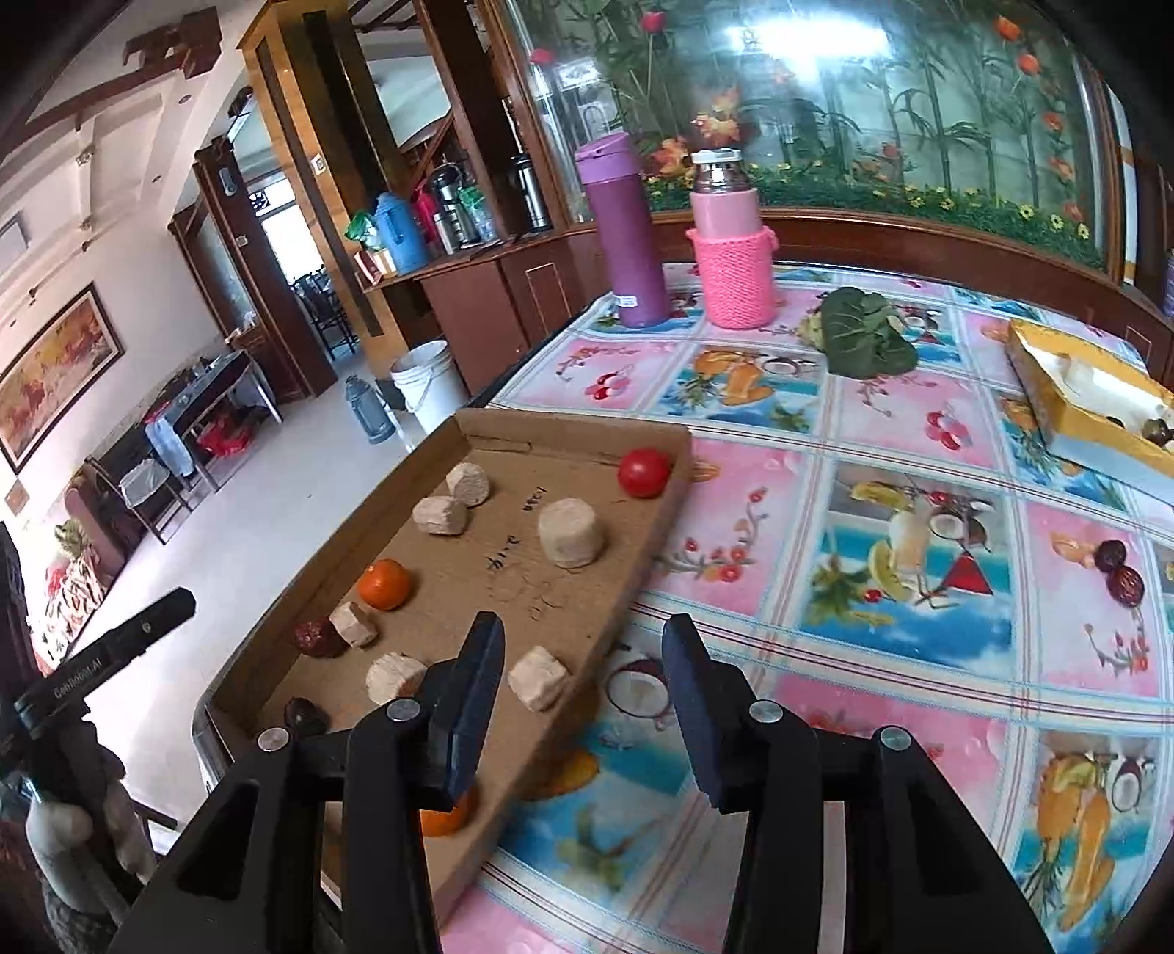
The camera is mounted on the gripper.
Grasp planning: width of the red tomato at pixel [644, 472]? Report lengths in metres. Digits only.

0.033

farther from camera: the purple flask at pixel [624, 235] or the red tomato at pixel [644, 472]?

purple flask

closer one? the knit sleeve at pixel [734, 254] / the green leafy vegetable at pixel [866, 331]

green leafy vegetable

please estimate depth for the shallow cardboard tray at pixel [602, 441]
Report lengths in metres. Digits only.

0.300

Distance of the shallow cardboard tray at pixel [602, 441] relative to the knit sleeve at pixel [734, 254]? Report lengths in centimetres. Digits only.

24.3

